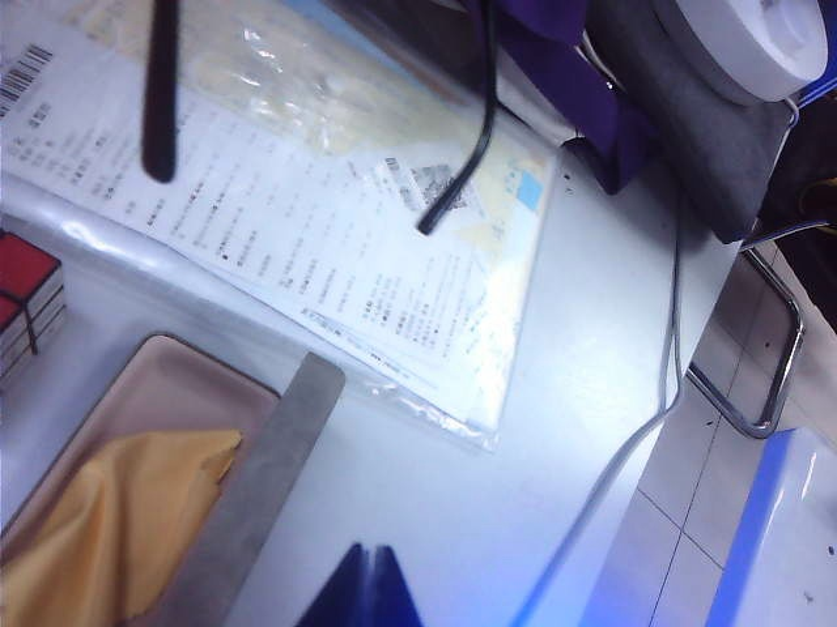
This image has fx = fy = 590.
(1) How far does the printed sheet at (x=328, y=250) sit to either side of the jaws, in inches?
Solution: The TCP must translate sideways to align with the printed sheet at (x=328, y=250), by 1.7 inches to the left.
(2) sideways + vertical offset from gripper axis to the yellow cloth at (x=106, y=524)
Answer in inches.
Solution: The sideways and vertical offset from the gripper's axis to the yellow cloth at (x=106, y=524) is 4.4 inches to the left and 3.7 inches down.
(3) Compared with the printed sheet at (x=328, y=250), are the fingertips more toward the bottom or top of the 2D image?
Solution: The fingertips are closer to the bottom edge than the printed sheet at (x=328, y=250).
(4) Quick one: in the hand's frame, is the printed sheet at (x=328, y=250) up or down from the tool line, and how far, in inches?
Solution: In the gripper's frame, the vertical correction needed to align with the printed sheet at (x=328, y=250) is 1.5 inches down.
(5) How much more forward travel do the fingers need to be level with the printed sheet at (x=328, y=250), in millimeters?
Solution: The printed sheet at (x=328, y=250) lies ahead of the gripper tips, along the gripper axis, by 214 millimeters.
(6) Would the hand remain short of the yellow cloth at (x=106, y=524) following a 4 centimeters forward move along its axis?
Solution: yes
